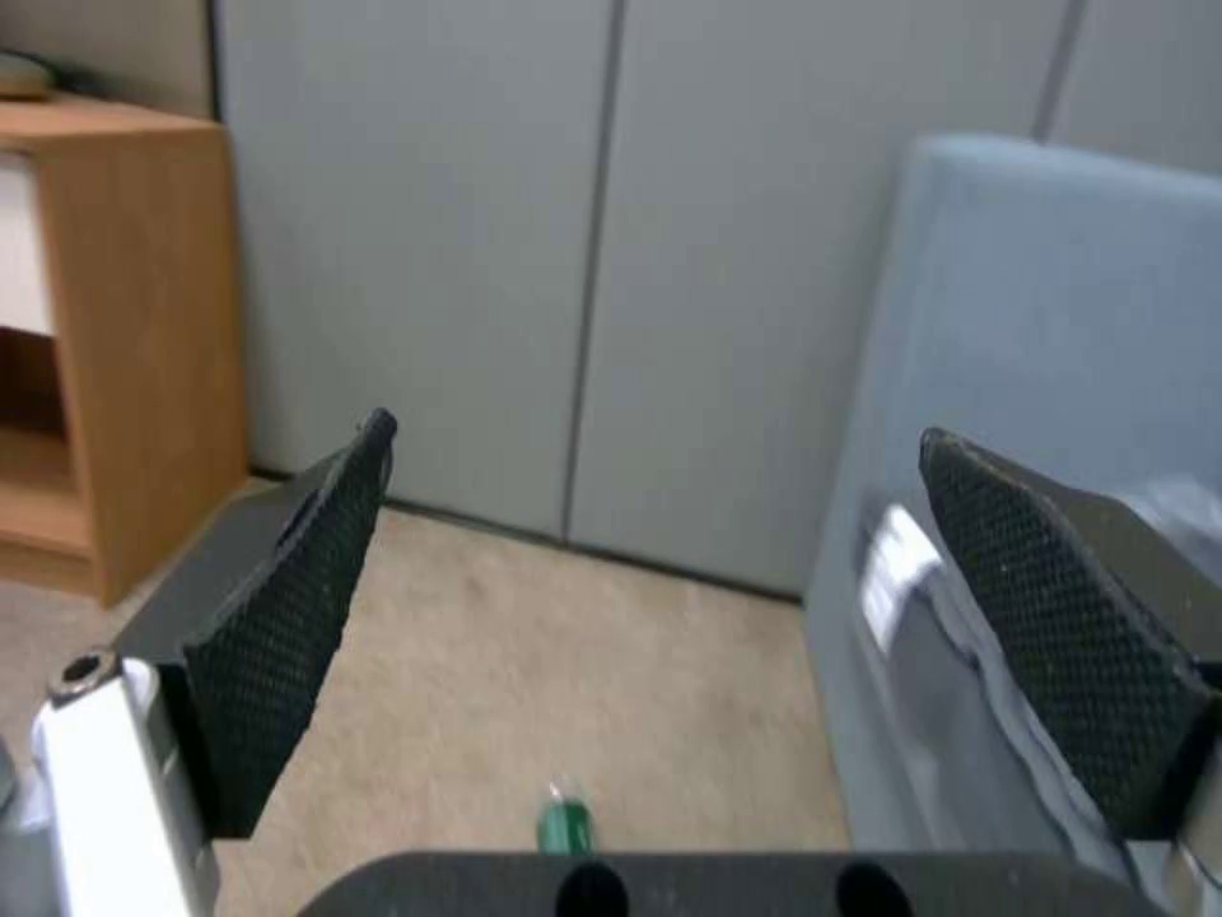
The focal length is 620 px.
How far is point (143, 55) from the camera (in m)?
0.895
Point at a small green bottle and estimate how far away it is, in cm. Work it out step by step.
Location: (565, 824)
Edge pixels: (540, 816), (591, 816)
Apparent span = 591 - 540 = 51 px
True span ≈ 4.9 cm
Distance from the camera = focal length * true span / apparent span = 620 * 4.9 / 51 = 59.6 cm
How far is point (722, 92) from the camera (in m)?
0.828
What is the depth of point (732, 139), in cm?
84.3
